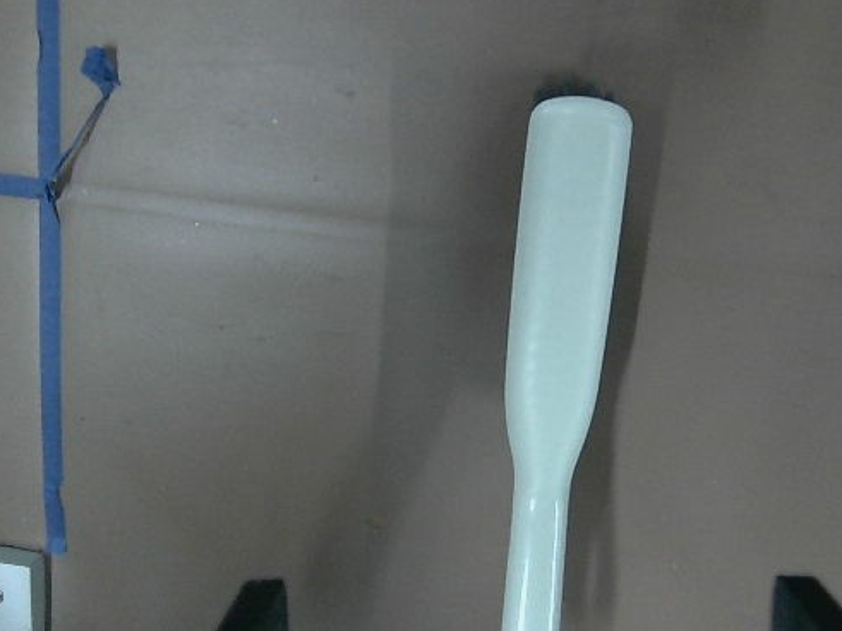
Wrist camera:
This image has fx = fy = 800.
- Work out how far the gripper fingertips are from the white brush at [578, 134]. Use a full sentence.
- The Euclidean distance from the gripper fingertips to the white brush at [578, 134] is 178 millimeters.
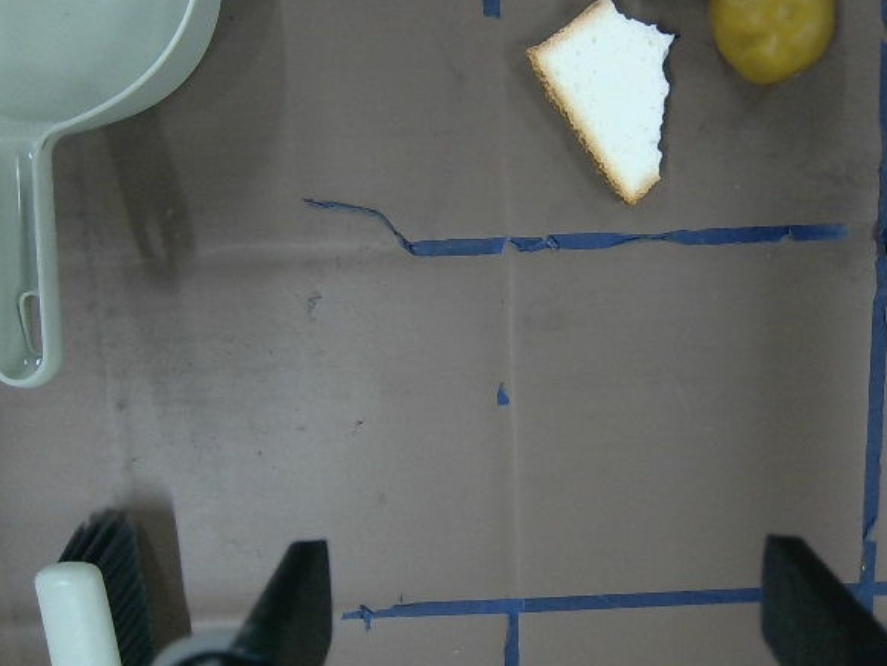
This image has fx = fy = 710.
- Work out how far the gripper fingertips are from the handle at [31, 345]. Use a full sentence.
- The Euclidean distance from the gripper fingertips to the handle at [31, 345] is 316 millimeters.
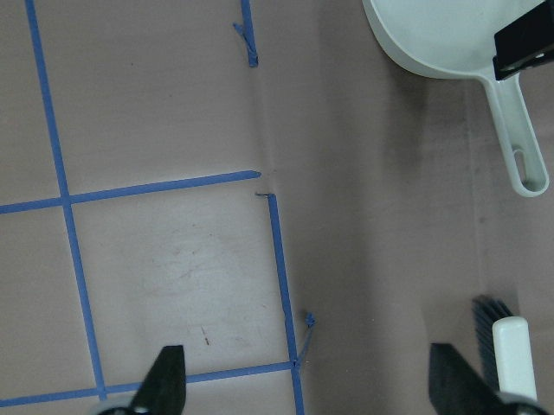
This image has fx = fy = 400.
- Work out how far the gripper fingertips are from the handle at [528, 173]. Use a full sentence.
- The Euclidean distance from the gripper fingertips to the handle at [528, 173] is 338 millimeters.
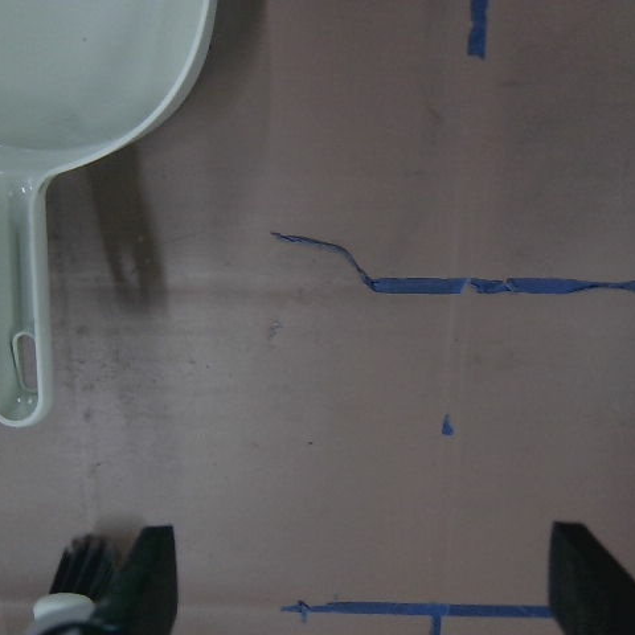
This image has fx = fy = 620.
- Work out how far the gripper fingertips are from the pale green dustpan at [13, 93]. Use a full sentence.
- The Euclidean distance from the gripper fingertips to the pale green dustpan at [13, 93] is 340 millimeters.
